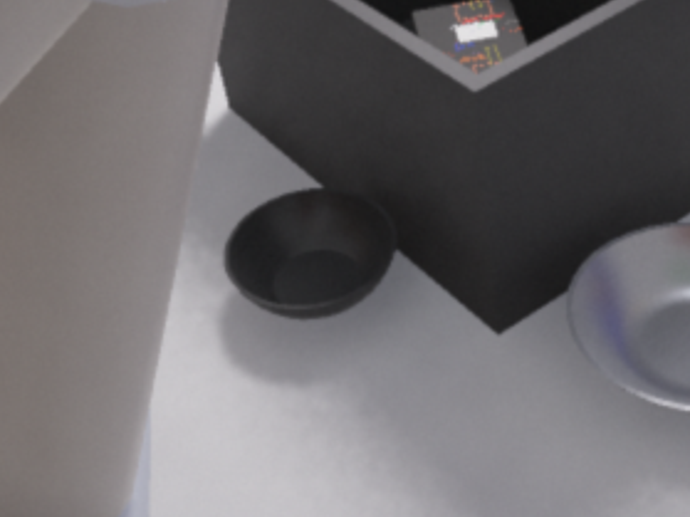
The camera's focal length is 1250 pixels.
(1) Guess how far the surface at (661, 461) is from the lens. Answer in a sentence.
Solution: It's about 64.6cm away.
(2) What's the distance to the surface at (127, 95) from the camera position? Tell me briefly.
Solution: Close to 32.1cm.
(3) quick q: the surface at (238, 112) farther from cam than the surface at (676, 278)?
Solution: yep
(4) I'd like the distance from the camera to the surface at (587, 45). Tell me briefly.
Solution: Estimated at 63.3cm.
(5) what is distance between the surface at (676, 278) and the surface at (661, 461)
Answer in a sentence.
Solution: It comes to 11.9cm.
